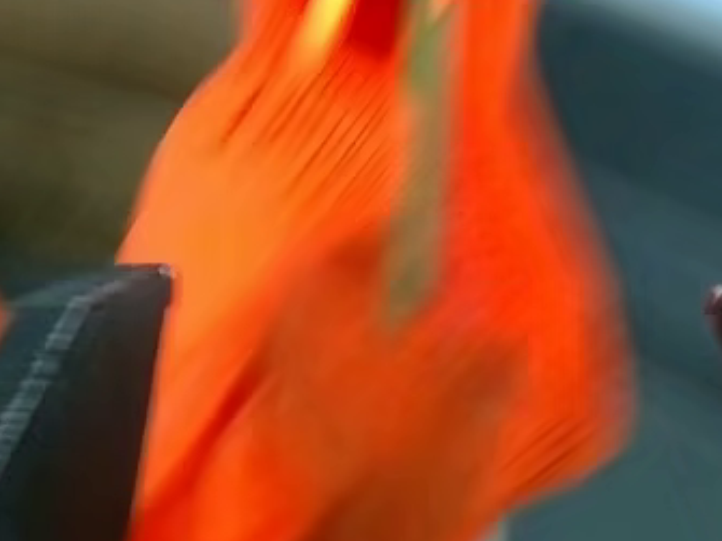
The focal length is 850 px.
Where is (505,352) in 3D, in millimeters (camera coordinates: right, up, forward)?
(21, -12, 123)

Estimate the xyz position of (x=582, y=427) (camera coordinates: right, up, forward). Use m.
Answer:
(0.033, -0.023, 0.127)

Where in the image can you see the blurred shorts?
(348, 268)

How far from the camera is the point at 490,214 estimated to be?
12.4 cm

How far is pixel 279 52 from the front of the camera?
5.18 inches

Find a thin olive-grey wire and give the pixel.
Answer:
(427,50)

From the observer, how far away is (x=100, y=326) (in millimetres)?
81

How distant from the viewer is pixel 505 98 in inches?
4.94

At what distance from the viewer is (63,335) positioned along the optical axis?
76 millimetres

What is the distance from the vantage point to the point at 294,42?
129 mm

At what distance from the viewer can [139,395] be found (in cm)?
9.3

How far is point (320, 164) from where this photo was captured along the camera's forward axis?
0.124m
